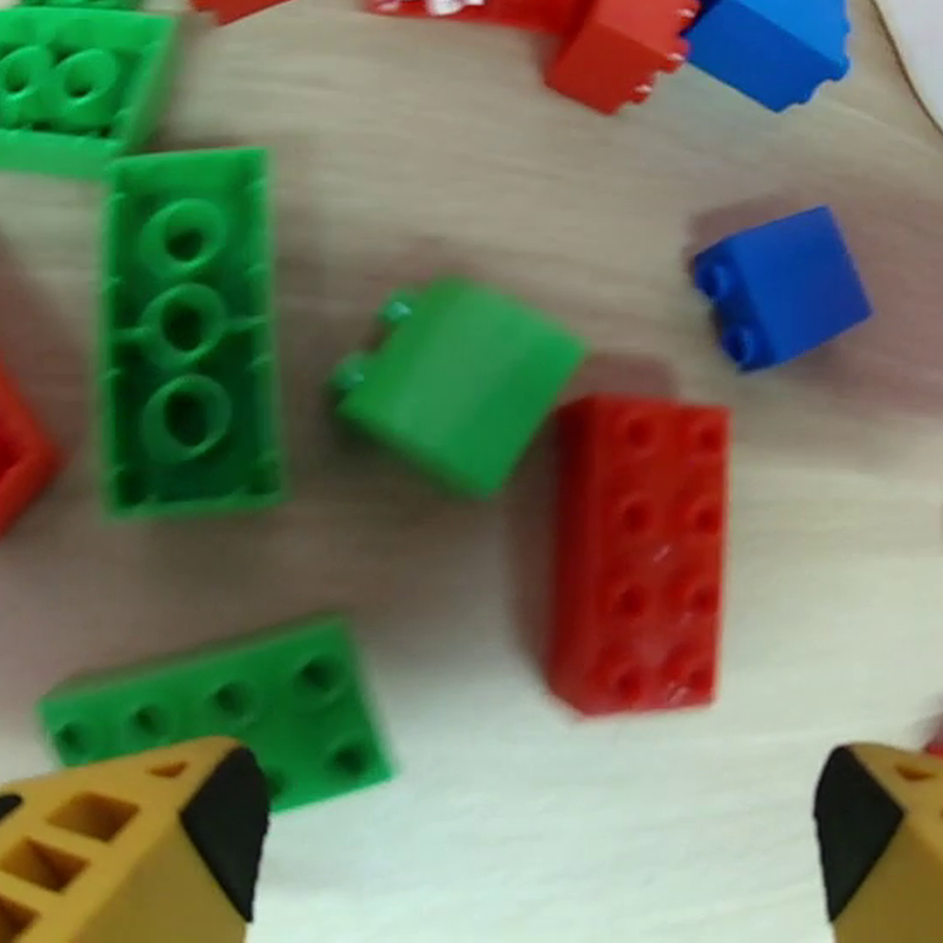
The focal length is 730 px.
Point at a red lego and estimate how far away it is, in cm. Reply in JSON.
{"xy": [642, 464], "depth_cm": 13.9}
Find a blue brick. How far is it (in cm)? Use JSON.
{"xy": [780, 281], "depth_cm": 16.1}
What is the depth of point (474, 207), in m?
0.153
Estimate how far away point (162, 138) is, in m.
0.130
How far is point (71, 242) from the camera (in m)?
0.122
